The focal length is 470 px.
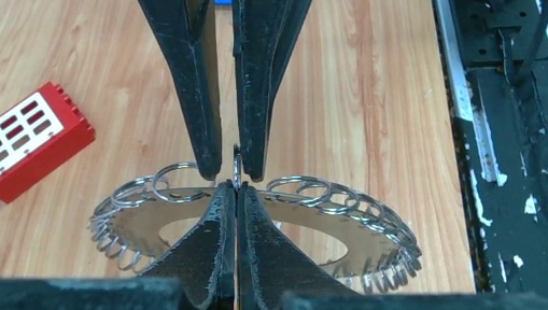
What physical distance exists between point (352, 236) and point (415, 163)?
21.9 centimetres

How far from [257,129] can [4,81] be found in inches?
17.14

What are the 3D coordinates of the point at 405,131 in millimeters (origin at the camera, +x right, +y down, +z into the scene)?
(107, -19, 390)

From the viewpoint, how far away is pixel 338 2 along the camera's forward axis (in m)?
0.464

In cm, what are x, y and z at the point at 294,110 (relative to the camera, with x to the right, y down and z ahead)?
(1.7, -3.9, 41.1)

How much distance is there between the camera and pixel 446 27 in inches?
17.21

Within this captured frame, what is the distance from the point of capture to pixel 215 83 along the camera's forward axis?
14.6 centimetres

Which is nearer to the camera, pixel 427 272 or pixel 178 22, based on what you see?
pixel 178 22

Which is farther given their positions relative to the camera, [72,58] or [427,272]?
[72,58]

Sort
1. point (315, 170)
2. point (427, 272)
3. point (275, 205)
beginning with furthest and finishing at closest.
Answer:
point (315, 170), point (427, 272), point (275, 205)

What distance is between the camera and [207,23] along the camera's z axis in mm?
136

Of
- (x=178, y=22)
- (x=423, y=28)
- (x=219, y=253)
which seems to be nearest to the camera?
(x=219, y=253)

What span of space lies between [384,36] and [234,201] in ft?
1.150

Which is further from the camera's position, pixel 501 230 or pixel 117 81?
pixel 117 81

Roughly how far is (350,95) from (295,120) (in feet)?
0.175

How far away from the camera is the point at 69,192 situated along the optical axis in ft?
1.300

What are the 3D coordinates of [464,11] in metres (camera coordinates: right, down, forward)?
(0.173, -0.131, 0.431)

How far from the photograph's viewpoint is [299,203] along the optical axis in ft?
0.539

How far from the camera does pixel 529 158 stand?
1.210ft

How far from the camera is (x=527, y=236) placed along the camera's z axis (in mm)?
342

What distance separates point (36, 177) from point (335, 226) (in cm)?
32.3

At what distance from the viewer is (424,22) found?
441mm

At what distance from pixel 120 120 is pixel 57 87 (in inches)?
2.55
